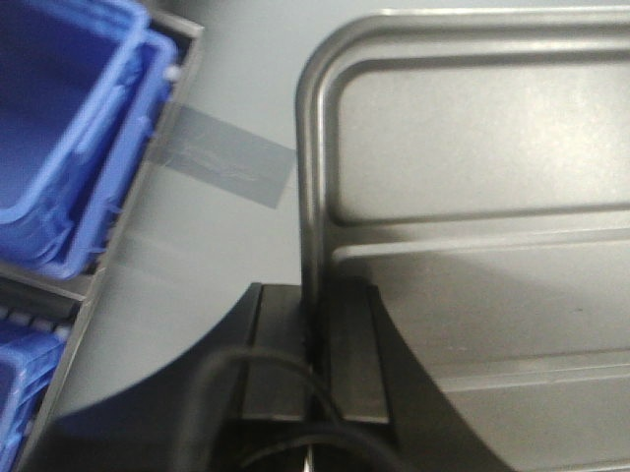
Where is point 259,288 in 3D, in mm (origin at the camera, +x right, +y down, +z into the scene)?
(-10, 17, 110)

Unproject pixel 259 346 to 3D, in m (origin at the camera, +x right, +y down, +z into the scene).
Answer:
(-0.008, 0.024, 0.088)

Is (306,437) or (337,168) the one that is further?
(337,168)

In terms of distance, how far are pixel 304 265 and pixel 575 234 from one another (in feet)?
0.224

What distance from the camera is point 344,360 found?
0.268 ft

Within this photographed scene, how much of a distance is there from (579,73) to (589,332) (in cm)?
7.0

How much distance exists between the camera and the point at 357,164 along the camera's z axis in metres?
0.115

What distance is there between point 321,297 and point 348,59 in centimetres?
5.3

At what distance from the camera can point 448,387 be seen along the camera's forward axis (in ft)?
0.440

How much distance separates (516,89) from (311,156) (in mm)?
52

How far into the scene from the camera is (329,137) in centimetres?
11.1

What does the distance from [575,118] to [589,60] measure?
1.4 cm

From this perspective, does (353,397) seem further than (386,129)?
No

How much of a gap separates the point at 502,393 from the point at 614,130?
0.246 feet

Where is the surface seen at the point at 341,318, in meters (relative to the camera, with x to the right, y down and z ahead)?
(0.007, 0.021, 0.095)

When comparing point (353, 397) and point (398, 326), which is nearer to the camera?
point (353, 397)

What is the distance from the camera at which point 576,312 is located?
0.430ft

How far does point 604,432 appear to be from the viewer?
0.485ft

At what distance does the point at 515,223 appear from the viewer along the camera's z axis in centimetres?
11.9

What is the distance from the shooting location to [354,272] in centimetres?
11.7

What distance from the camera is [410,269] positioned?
4.64 inches
